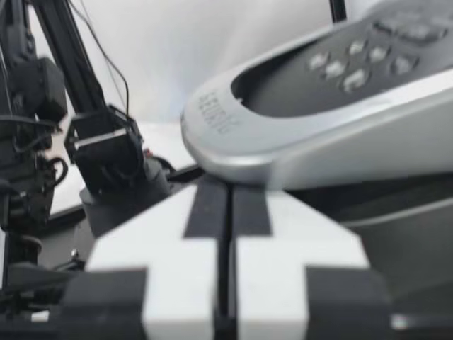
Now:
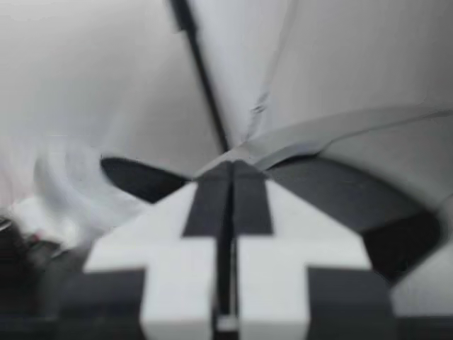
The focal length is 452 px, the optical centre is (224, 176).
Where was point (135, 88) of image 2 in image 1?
[251, 27]
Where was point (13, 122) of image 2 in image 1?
[130, 60]
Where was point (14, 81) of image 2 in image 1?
[134, 17]
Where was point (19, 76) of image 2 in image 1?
[139, 12]
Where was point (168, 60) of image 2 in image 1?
out of view
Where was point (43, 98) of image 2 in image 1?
[160, 36]
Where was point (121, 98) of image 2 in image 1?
[236, 37]
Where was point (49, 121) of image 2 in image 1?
[164, 60]
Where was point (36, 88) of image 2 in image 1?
[154, 25]
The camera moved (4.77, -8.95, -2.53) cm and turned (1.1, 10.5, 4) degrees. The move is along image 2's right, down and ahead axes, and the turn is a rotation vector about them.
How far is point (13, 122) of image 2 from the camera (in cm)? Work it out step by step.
In image 1: (130, 60)
Lens distortion: small
Corrected for the turn = (130, 60) rotated by (-1.1, -10.5, -4) degrees = (32, 73)
Shift in y = 73 − 122 = -49 px
Pixels from centre = 73 − 176 = -103 px
Depth = (focal length × move down − pixels from centre × move ahead) ÷ shift = (452 × (-8.95) − (-103) × (-2.53)) ÷ (-49) = (-4045.4 − 260.59) ÷ (-49) = -4305.99 ÷ (-49) = 87.9 cm
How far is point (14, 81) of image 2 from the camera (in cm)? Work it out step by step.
In image 1: (134, 17)
Lens distortion: small
Corrected for the turn = (134, 17) rotated by (-1.1, -10.5, -4) degrees = (33, 28)
Shift in y = 28 − 81 = -53 px
Pixels from centre = 28 − 176 = -148 px
Depth = (focal length × move down − pixels from centre × move ahead) ÷ shift = (452 × (-8.95) − (-148) × (-2.53)) ÷ (-53) = (-4045.4 − 374.44) ÷ (-53) = -4419.84 ÷ (-53) = 83.4 cm
